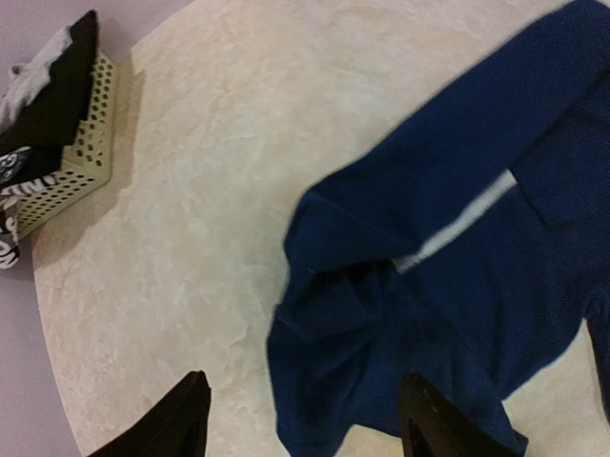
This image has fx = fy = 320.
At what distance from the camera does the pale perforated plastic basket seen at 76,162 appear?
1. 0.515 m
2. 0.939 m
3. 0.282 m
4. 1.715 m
3
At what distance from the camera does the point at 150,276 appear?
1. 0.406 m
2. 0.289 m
2
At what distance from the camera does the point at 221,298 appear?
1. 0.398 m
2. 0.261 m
2
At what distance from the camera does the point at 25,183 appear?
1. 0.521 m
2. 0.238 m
2
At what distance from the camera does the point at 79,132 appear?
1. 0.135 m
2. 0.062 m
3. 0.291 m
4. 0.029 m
3
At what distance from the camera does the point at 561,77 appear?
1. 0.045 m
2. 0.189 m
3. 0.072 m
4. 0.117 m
2
